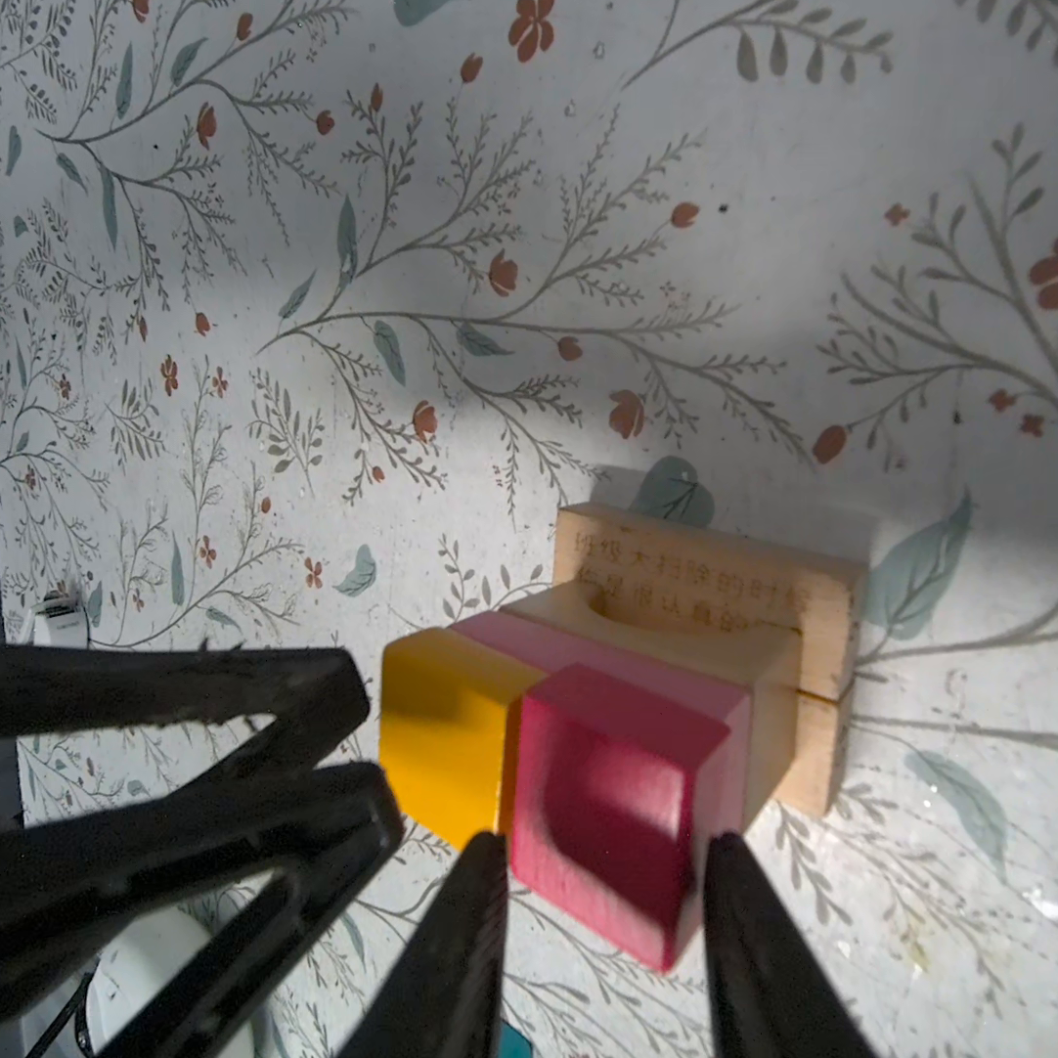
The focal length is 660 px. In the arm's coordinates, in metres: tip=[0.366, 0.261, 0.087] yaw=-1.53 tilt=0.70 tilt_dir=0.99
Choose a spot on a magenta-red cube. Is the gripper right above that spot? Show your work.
Magenta-red cube: pixel (606, 782)
Where the gripper would land: (602, 867)
Offset right in the image ≈ 0.000 m
Offset up in the image ≈ 0.012 m
Image right, in the arm's axes = (cos(yaw), sin(yaw)) = (cos(-1.53), sin(-1.53)) = (0.041, -0.999)
Image up, in the arm's axes = (-sin(yaw), cos(yaw)) = (0.999, 0.041)
Move = offset right × image right + offset up × image up = 0.000 × (0.041, -0.999) + 0.012 × (0.999, 0.041) = (0.012, 0.000) m
New position = tip + move = (0.366, 0.261) + (0.012, 0.000) = (0.378, 0.261) m
Distance to move = √(0.012² + 0.000²) = 0.012 m
Lined up (within 0.02 m)? 0.012 < 0.02, so yes
